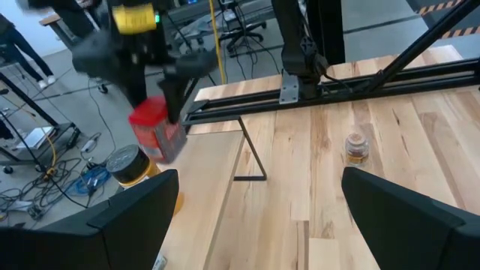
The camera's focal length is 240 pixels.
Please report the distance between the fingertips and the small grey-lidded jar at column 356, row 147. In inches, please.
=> 16.3 in
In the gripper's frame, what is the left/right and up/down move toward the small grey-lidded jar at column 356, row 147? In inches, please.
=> right 8.2 in; down 4.8 in
